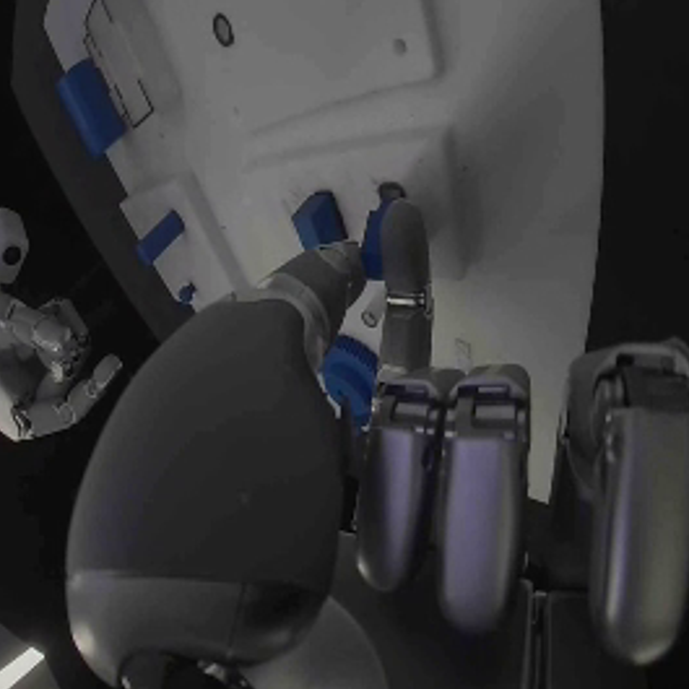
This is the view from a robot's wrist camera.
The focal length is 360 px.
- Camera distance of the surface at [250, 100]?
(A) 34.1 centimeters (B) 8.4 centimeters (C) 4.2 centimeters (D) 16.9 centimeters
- D
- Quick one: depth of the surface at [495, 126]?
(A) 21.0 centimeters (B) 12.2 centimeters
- B
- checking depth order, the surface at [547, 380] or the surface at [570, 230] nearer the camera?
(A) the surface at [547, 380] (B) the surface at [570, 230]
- B
